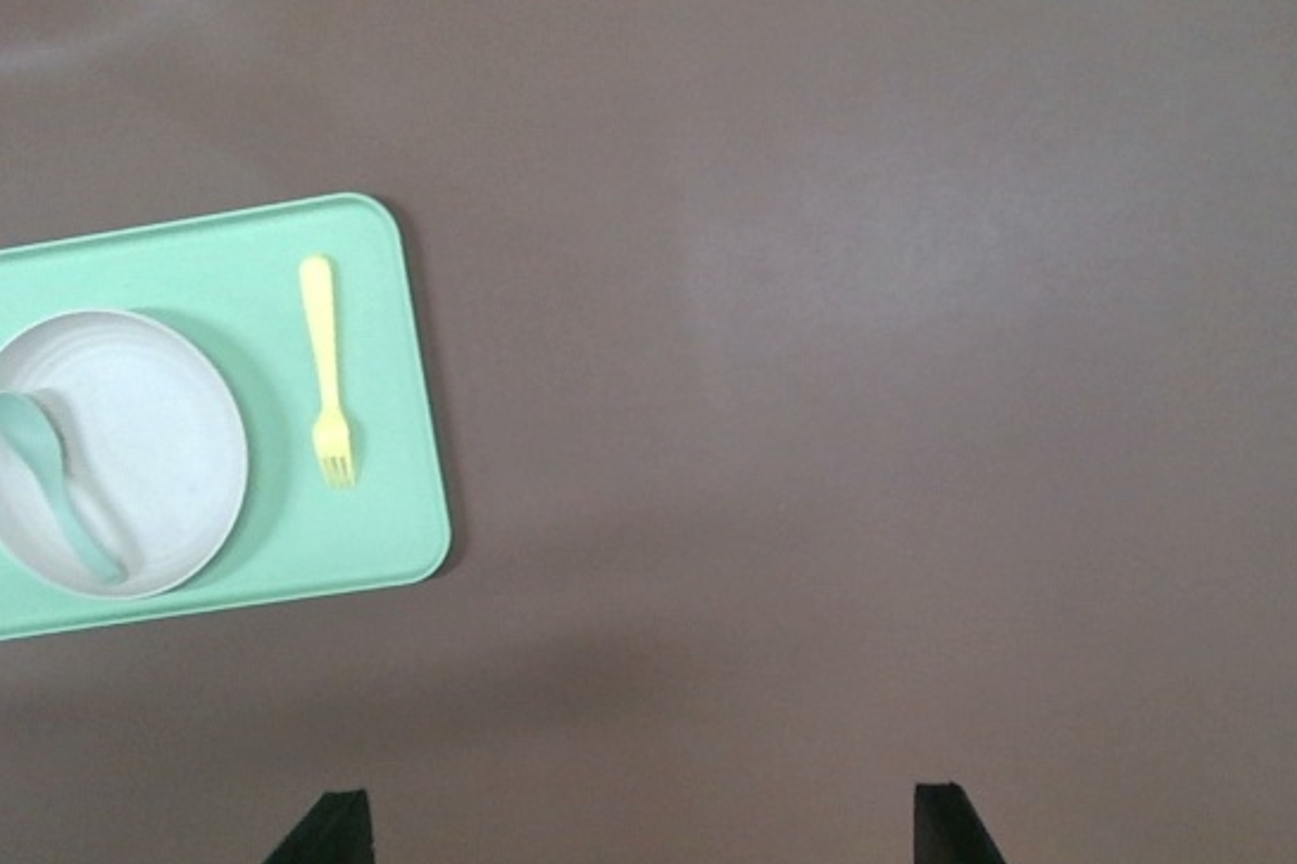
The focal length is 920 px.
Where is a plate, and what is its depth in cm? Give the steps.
Location: (165, 429)
Opposite edges: (1, 350), (210, 559)
Size in pixels = √((210 - 1)² + (559 - 350)²) = 296 px
True size ≈ 19.7 cm
Distance from the camera = focal length × true size / size in pixels = 920 × 19.7 / 296 = 61.2 cm
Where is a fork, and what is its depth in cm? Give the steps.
Location: (324, 353)
Opposite edges: (312, 256), (337, 485)
Size in pixels = √((337 - 312)² + (485 - 256)²) = 230 px
True size ≈ 15.5 cm
Distance from the camera = focal length × true size / size in pixels = 920 × 15.5 / 230 = 62.0 cm
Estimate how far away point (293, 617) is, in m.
0.645
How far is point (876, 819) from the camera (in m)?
0.639
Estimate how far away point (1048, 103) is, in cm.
58.9
